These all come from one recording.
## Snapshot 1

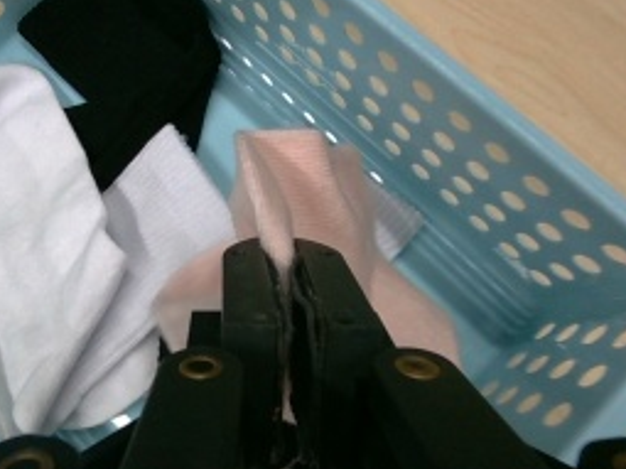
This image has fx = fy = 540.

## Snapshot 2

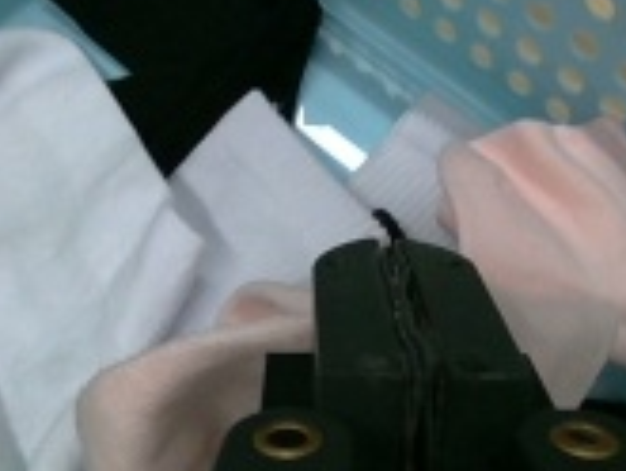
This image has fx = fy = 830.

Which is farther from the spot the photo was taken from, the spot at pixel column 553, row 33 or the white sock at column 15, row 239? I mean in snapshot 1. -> The spot at pixel column 553, row 33.
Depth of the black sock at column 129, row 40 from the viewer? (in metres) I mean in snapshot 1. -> 0.245 m.
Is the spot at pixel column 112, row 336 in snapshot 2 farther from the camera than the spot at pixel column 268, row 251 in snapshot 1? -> Yes.
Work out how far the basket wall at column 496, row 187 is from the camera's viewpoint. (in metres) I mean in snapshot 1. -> 0.190 m.
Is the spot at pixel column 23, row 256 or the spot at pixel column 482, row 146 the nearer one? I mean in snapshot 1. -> The spot at pixel column 482, row 146.
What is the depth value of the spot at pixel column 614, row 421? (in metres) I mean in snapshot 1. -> 0.148 m.
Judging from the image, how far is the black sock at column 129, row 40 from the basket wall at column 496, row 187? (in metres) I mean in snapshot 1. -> 0.175 m.
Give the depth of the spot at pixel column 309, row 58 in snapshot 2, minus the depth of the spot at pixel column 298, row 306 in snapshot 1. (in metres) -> 0.198 m.
